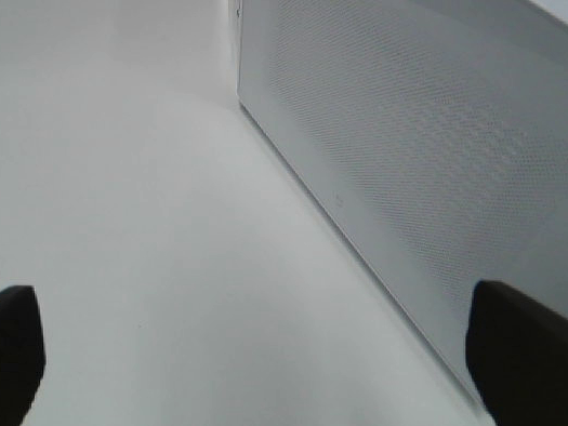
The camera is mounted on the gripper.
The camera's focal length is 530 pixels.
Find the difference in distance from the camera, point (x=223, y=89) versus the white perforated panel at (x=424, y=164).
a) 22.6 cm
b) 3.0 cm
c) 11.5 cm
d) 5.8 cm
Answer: a)
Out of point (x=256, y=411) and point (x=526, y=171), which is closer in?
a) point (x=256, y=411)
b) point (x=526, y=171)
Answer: b)
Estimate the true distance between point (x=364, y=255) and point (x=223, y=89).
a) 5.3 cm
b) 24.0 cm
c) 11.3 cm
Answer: b)
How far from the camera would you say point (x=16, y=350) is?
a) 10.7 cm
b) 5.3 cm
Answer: a)
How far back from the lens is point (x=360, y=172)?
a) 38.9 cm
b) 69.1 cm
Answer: a)
